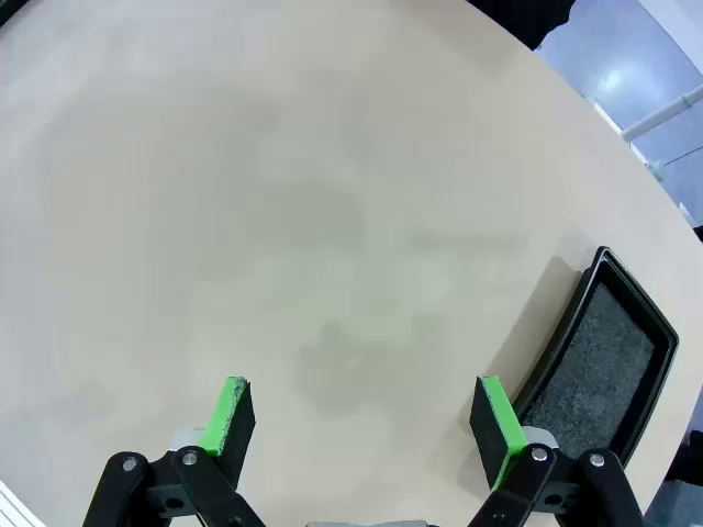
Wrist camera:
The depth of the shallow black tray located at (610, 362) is 27.2 centimetres.
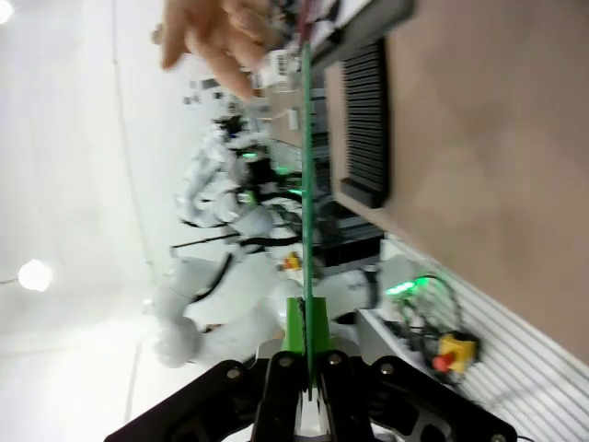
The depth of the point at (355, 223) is 230.8 centimetres.
